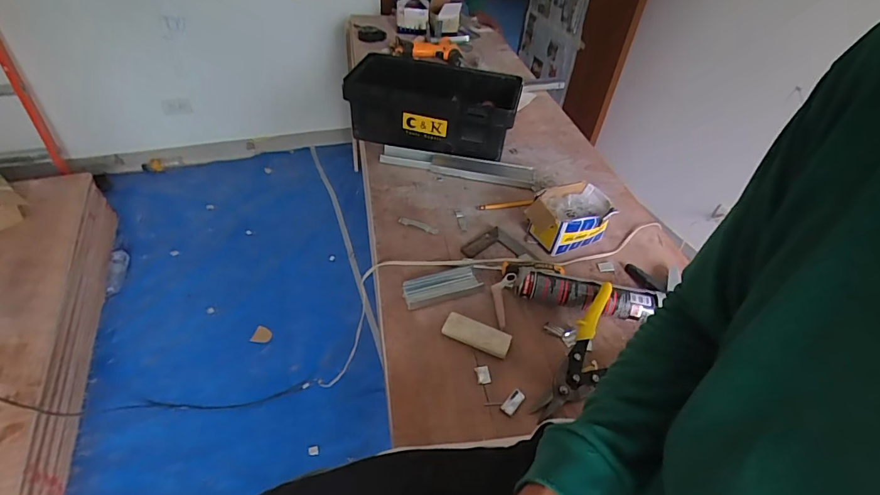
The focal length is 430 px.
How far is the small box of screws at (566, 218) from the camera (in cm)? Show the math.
Endpoints: (528, 231), (611, 203)
Physical size ≈ 17.3 cm
Apparent size = √((611 − 528)² + (231 − 203)²) = 88 px
Distance from the camera = focal length × physical size ÷ apparent size = 430 × 17.3 ÷ 88 = 84.5 cm
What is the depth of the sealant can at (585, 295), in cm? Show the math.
Endpoints: (516, 281), (660, 307)
Physical size ≈ 24.4 cm
Apparent size = √((660 − 516)² + (307 − 281)²) = 146 px
Distance from the camera = focal length × physical size ÷ apparent size = 430 × 24.4 ÷ 146 = 71.9 cm
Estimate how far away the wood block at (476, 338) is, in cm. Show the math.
Endpoints: (444, 322), (509, 348)
Physical size ≈ 10.9 cm
Apparent size = √((509 − 444)² + (348 − 322)²) = 70 px
Distance from the camera = focal length × physical size ÷ apparent size = 430 × 10.9 ÷ 70 = 67.0 cm
